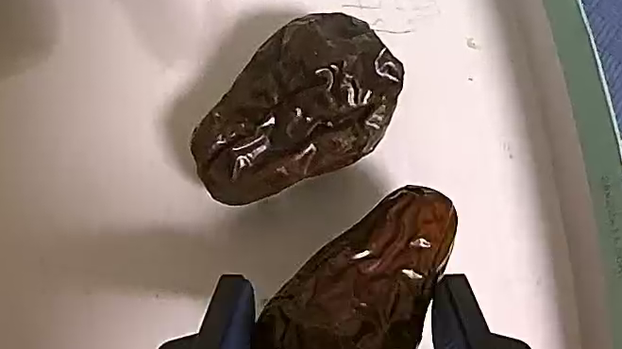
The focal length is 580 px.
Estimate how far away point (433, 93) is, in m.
0.16
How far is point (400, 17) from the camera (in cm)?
17.0
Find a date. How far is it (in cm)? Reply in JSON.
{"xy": [355, 316], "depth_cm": 10.9}
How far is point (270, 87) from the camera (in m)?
0.13
